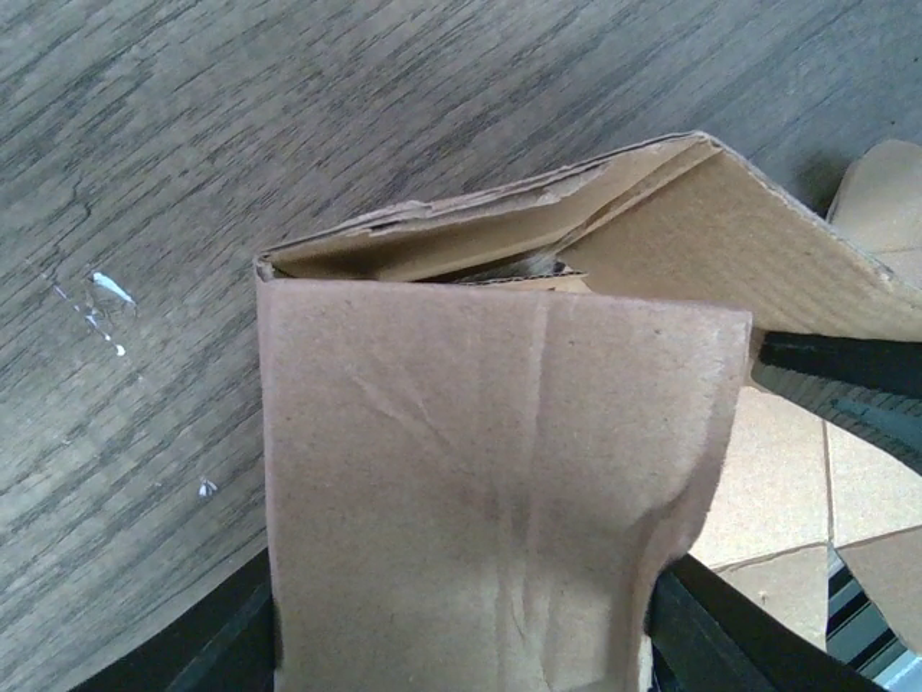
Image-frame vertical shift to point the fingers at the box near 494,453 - up
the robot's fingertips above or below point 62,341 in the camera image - below
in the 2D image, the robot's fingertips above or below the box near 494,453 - below
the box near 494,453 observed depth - 6.8 centimeters
